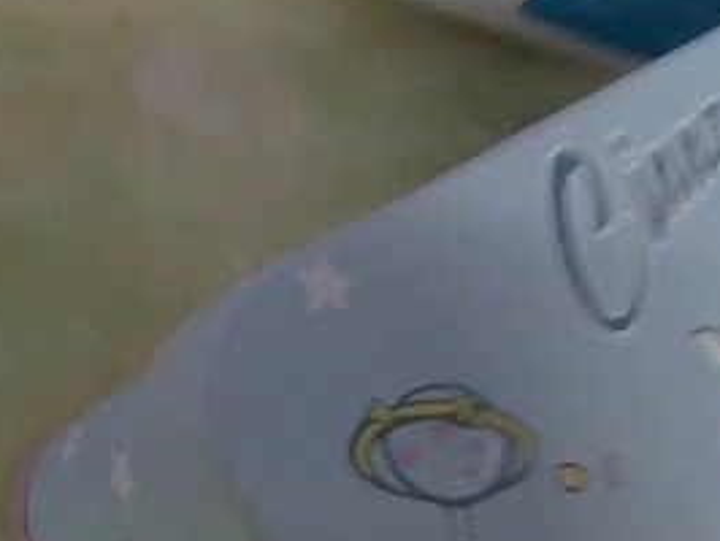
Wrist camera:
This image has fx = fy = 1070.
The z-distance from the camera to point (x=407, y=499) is 10.3 cm.
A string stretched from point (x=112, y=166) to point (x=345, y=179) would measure 4.5 cm.
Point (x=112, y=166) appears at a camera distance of 18.4 cm.
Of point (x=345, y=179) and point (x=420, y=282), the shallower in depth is point (x=420, y=282).
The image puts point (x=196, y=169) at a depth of 19.1 cm.
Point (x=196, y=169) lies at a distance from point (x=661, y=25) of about 10.3 cm.
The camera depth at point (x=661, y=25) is 22.1 cm.
